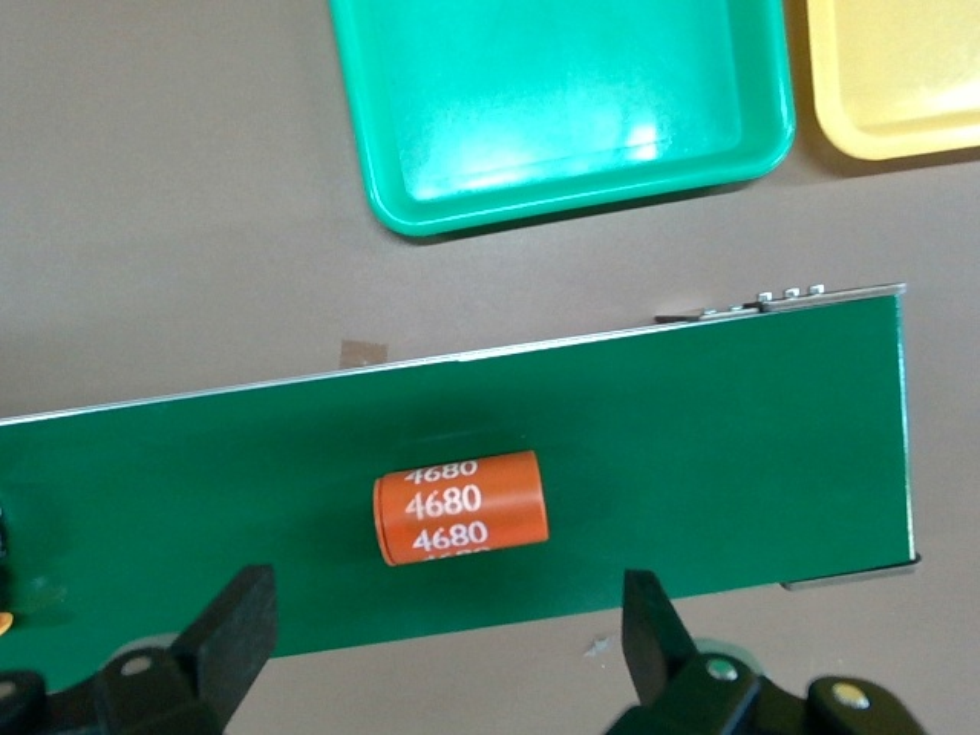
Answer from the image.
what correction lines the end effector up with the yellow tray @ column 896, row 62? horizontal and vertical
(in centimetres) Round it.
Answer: To center the yellow tray @ column 896, row 62 on the tool axis, the gripper moves 26 cm right and 22 cm up.
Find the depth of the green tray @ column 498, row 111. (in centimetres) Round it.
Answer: Seen from the camera, the green tray @ column 498, row 111 lies at a depth of 36 cm.
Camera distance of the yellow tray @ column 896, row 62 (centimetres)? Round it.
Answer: As far as I can tell, the yellow tray @ column 896, row 62 is 36 cm from the camera.
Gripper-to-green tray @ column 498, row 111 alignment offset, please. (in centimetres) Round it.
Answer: To face the green tray @ column 498, row 111 head-on, the hand should translate 2 cm right and 19 cm up.
